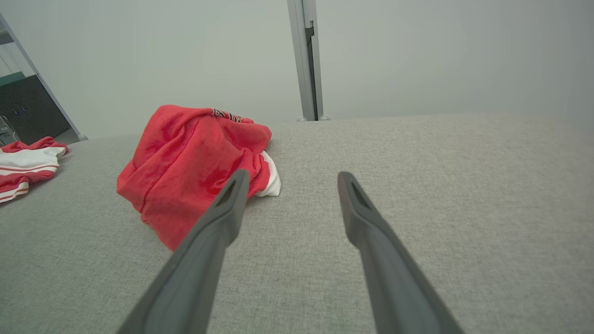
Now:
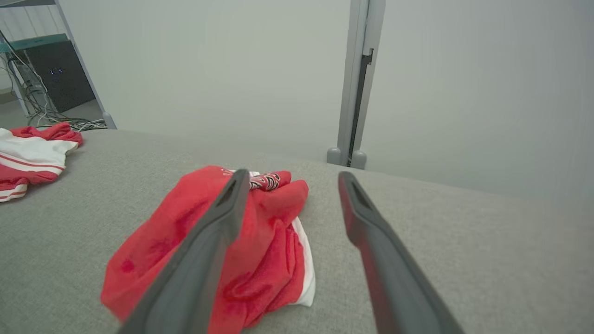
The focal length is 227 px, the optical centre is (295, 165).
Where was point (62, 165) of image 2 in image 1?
[56, 164]
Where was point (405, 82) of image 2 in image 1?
[346, 45]
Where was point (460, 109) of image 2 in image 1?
[397, 59]
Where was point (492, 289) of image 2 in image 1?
[414, 161]
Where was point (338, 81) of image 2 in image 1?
[291, 56]
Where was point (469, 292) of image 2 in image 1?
[396, 166]
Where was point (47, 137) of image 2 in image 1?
[35, 148]
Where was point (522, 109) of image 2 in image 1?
[447, 47]
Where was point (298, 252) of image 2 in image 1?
[264, 162]
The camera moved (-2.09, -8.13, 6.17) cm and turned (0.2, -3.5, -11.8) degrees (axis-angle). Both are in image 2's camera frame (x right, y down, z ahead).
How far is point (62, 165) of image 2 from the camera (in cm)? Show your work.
Same point in image 1: (56, 164)
Lens distortion: too large to triangulate
Depth ≈ 33.2 cm
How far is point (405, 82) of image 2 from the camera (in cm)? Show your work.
Same point in image 1: (346, 45)
Lens distortion: small
Corrected for the turn = (346, 45) rotated by (-0.2, 3.5, 11.8) degrees = (385, 58)
Shift in y = 58 - 82 = -24 px
Pixels from centre = 58 - 165 = -107 px
Depth = (focal length * move down - pixels from centre * move ahead) / shift = (227 * (-8.13) - (-107) * 6.17) / (-24) = (-1845.51 - (-660.19)) / (-24) = -1185.32 / (-24) = 49.4 cm
